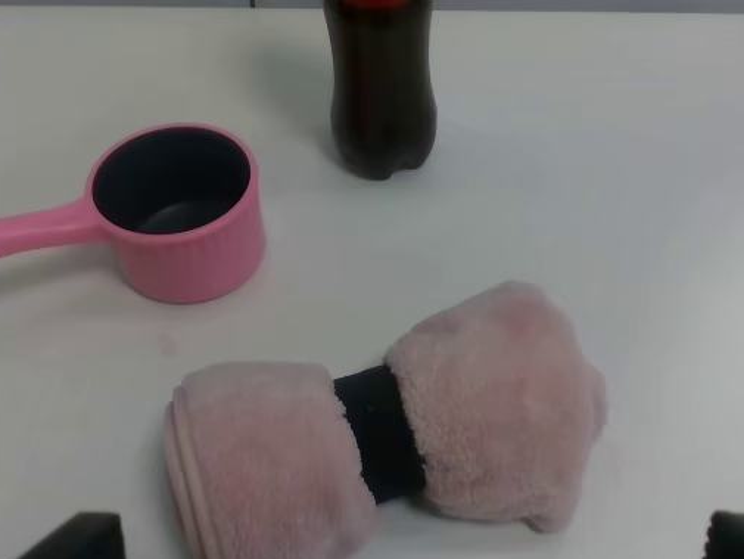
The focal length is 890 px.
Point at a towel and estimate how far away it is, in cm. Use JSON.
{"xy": [494, 406], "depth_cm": 36.5}
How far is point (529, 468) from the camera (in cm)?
36.8
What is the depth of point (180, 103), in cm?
60.0
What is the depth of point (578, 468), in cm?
37.8
